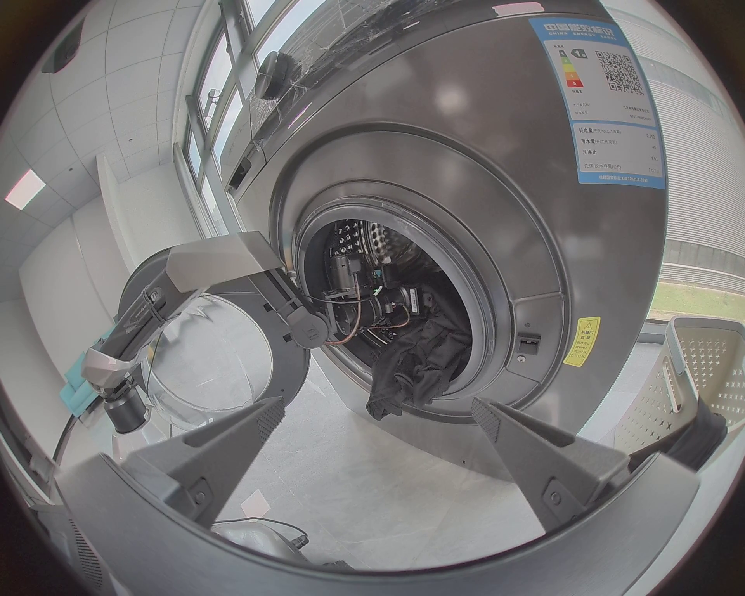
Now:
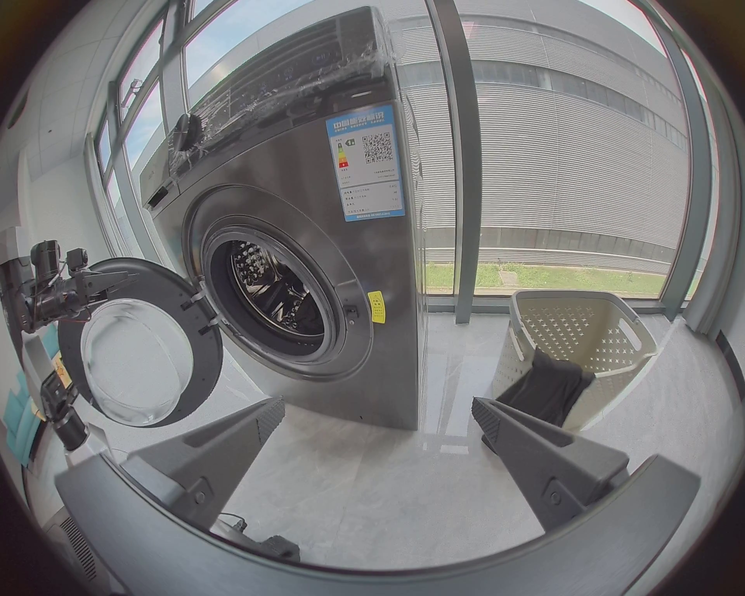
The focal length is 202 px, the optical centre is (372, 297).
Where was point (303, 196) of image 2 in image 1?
[495, 130]
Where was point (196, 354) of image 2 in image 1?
[277, 362]
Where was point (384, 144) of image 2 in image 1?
moved
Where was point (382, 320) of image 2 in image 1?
[579, 363]
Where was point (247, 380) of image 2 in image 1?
[329, 386]
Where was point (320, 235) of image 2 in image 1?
[519, 206]
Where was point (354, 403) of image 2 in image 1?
[464, 448]
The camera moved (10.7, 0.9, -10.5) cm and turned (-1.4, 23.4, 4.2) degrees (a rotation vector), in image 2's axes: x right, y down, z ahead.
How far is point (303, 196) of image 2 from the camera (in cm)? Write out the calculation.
Same point in image 1: (495, 130)
Lens distortion: too large to triangulate
Depth ≈ 21.4 cm
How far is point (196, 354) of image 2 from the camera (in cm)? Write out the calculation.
Same point in image 1: (277, 362)
Lens distortion: too large to triangulate
Depth ≈ 40.6 cm
